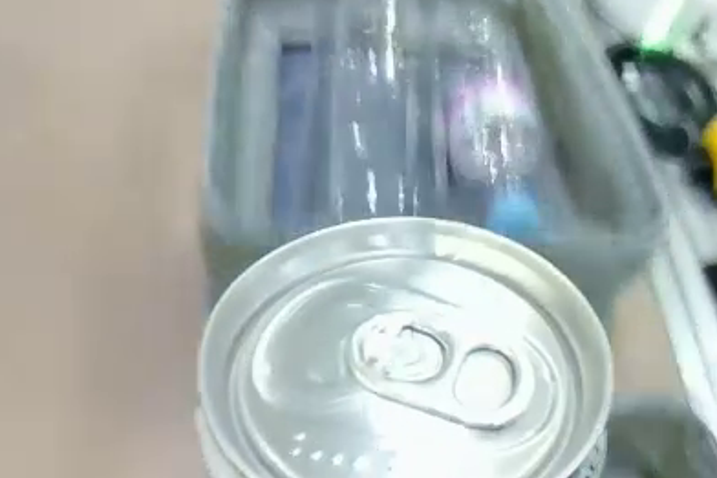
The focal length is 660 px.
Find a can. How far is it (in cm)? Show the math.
Pixel: (406, 372)
Edge pixels: (200, 401), (609, 401)
Size in the image = 609 - 200 = 409 px
Actual size ≈ 6.3 cm
Depth = focal length * actual size / size in the image = 660 * 6.3 / 409 = 10.2 cm
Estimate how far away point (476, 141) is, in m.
0.381
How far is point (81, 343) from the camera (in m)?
0.350
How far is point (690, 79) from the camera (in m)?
0.687
